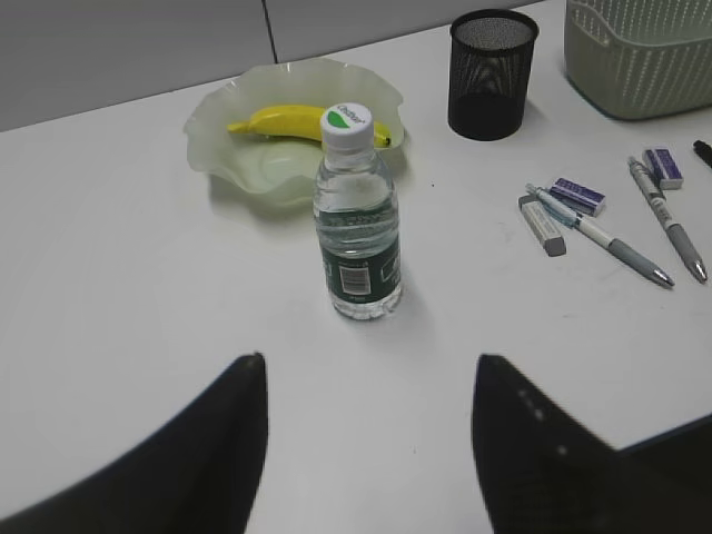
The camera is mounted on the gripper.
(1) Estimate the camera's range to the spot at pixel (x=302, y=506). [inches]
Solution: 13.3 inches.
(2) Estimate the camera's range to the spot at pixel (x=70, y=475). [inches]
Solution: 14.3 inches.
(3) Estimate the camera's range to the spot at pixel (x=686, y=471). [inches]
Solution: 13.1 inches.
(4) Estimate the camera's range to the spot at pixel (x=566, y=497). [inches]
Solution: 2.8 inches.
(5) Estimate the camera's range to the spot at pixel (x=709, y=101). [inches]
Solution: 21.9 inches.
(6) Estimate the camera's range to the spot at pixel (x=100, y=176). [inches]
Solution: 22.8 inches.
